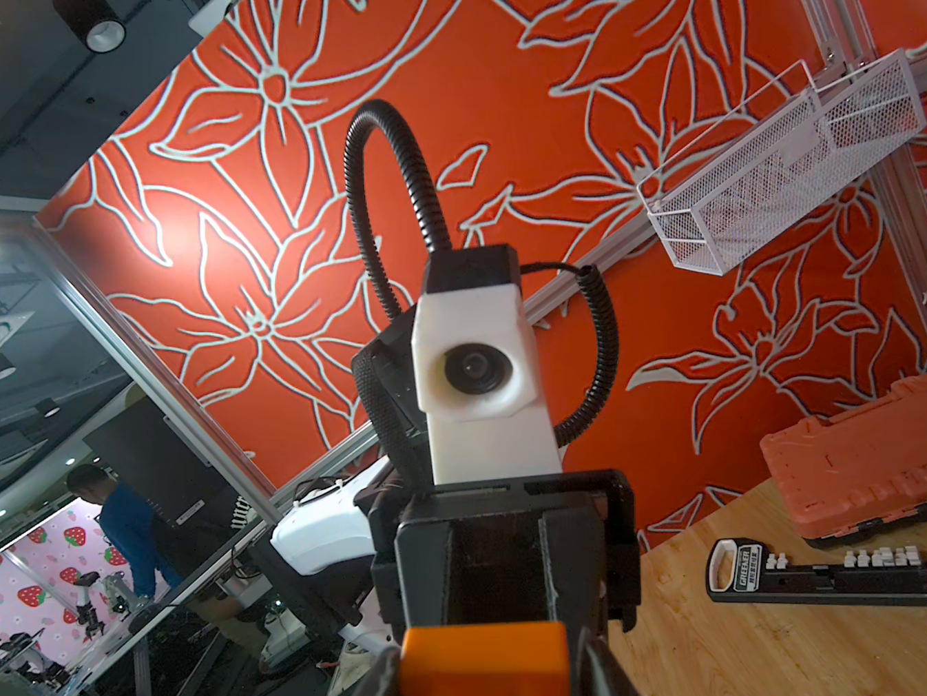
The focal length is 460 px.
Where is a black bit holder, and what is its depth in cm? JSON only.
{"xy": [847, 575], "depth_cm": 53.1}
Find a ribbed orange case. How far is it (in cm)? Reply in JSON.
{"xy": [918, 458], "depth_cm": 54.2}
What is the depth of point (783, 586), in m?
0.567
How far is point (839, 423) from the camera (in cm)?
65.7
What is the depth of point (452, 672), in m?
0.085
